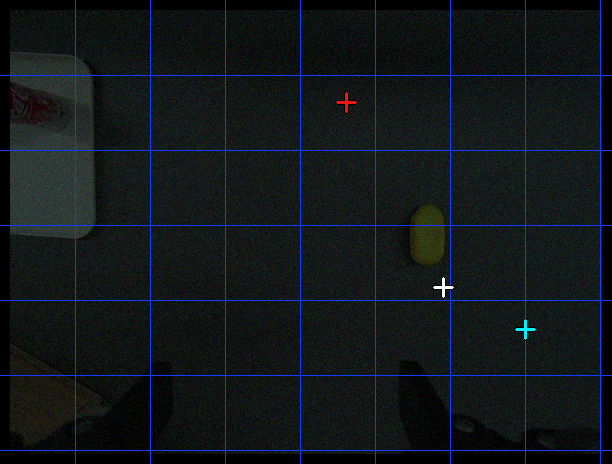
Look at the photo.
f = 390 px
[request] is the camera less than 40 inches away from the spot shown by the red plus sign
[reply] yes
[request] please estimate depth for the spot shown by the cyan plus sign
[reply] 23.1 inches
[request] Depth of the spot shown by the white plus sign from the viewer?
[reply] 22.9 inches
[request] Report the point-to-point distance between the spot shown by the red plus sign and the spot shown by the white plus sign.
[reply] 12.1 inches
